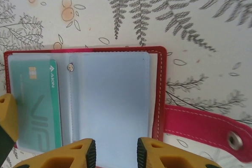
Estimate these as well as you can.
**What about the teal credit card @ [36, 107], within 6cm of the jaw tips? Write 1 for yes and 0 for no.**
0

